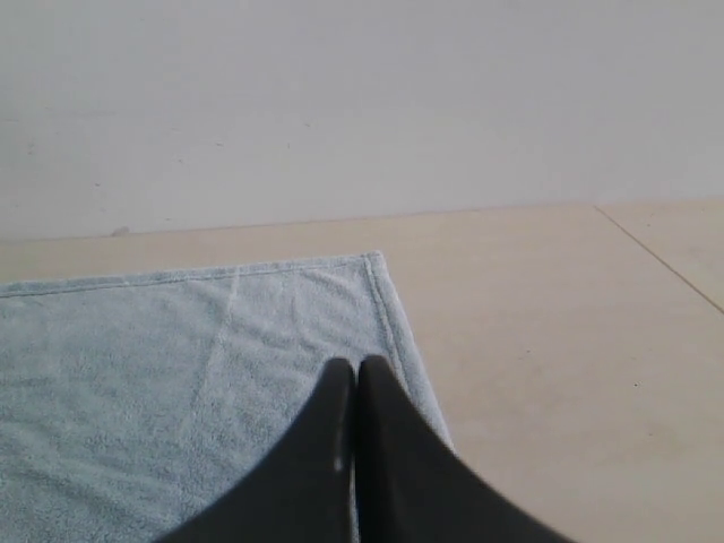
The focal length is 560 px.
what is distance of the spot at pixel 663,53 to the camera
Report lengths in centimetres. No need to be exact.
63
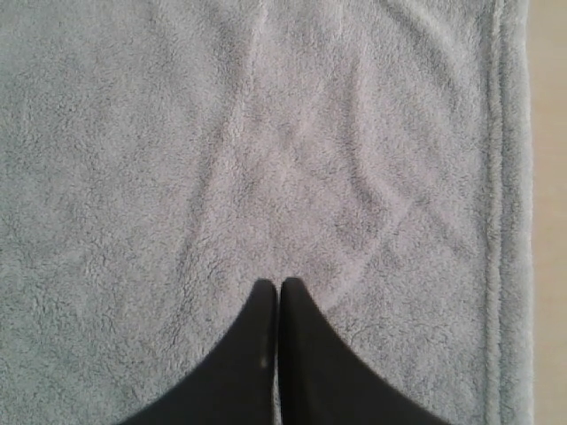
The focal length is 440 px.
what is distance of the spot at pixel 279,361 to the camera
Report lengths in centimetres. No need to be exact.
10
